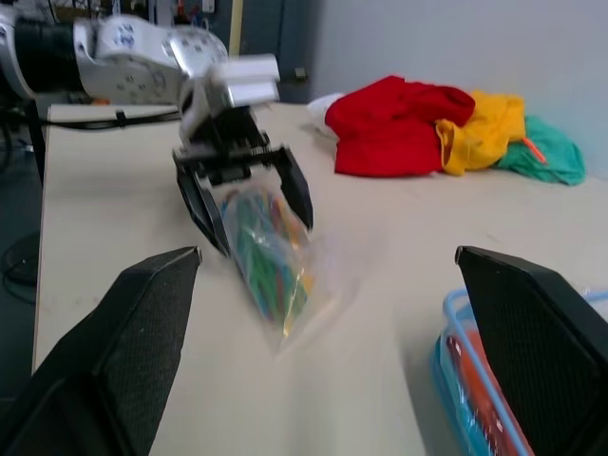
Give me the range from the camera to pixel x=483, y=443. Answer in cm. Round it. The estimated depth of pixel x=483, y=443 from the camera is 17 centimetres.
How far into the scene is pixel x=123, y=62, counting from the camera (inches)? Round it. Pixel x=123, y=62 has a depth from the camera of 11 inches.
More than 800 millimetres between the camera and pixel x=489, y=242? No
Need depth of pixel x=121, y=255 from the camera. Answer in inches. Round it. Pixel x=121, y=255 sits 11 inches from the camera.
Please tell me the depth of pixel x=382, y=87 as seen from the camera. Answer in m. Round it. Pixel x=382, y=87 has a depth from the camera of 0.62 metres.
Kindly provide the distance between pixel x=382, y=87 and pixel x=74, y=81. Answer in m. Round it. The distance of pixel x=382, y=87 from pixel x=74, y=81 is about 0.48 metres.
